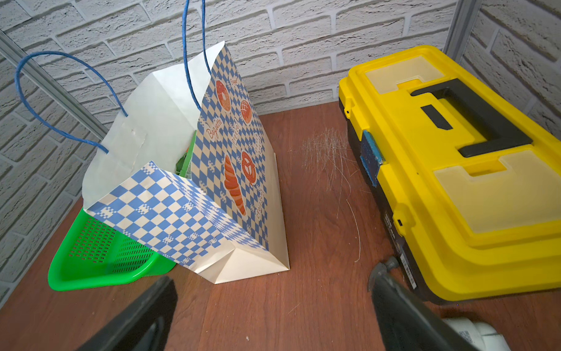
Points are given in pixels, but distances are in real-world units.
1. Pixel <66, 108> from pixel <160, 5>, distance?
0.559m
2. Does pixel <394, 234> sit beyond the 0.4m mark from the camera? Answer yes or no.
no
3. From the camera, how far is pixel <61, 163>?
0.709m
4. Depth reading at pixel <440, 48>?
0.528m
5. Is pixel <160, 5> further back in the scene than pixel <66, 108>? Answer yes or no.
no
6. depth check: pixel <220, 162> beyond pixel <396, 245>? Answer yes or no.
no
